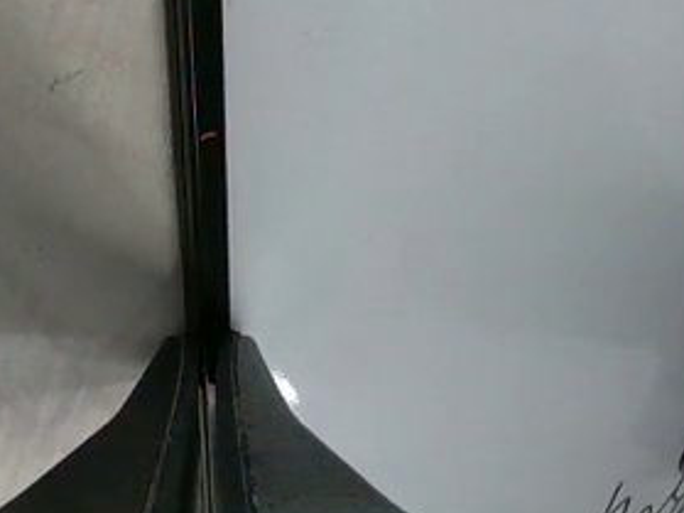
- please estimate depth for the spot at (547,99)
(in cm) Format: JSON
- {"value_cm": 15.1}
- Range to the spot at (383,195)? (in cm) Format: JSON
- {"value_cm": 14.4}
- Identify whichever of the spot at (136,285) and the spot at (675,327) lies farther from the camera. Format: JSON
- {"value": "spot at (675,327)"}
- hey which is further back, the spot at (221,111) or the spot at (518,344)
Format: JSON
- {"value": "spot at (518,344)"}
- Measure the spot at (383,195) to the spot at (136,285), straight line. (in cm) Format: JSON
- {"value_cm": 3.9}
